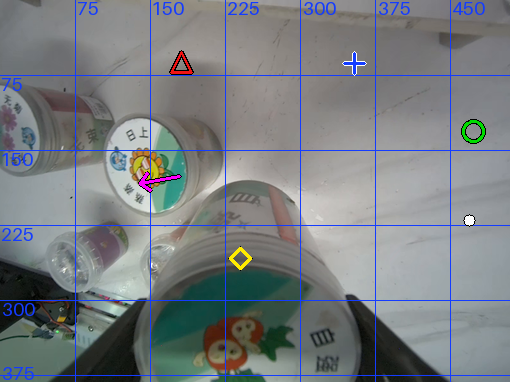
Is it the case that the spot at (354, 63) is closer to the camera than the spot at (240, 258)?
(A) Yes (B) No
B
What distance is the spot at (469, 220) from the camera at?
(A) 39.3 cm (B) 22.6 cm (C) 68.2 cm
B
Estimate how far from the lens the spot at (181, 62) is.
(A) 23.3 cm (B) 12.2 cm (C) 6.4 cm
A
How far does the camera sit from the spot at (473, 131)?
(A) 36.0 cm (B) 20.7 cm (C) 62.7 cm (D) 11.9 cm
B
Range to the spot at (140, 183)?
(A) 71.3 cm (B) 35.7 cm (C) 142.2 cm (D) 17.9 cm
D
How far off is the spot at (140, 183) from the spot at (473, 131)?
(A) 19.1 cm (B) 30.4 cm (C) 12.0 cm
B
